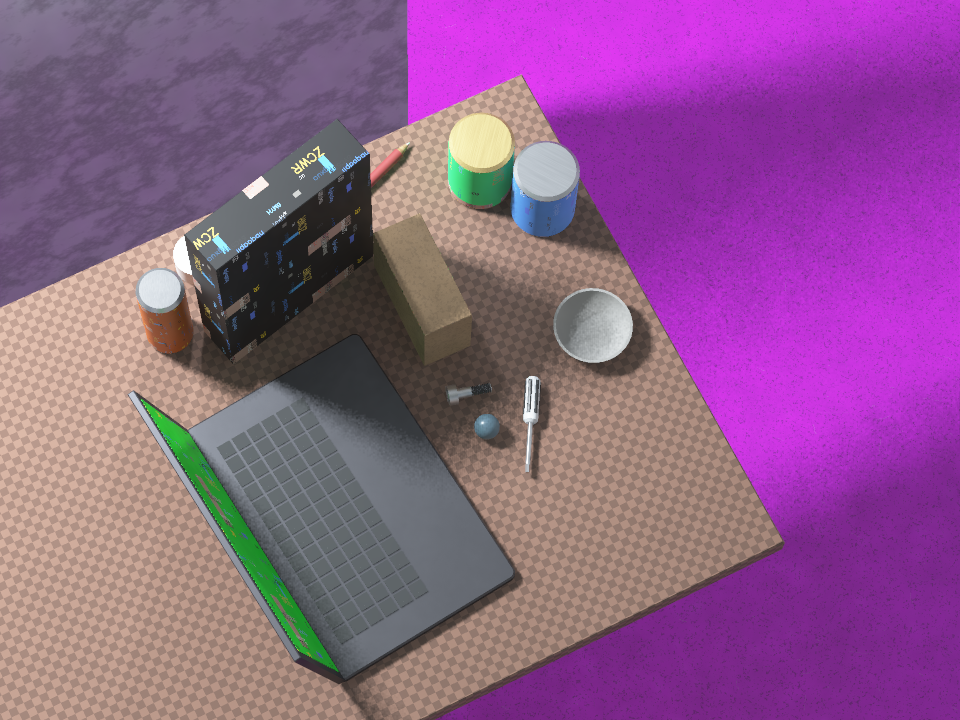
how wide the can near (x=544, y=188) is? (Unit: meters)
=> About 0.07 m
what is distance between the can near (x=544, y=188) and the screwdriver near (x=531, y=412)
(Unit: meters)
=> About 0.25 m
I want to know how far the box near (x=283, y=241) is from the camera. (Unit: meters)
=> About 2.86 m
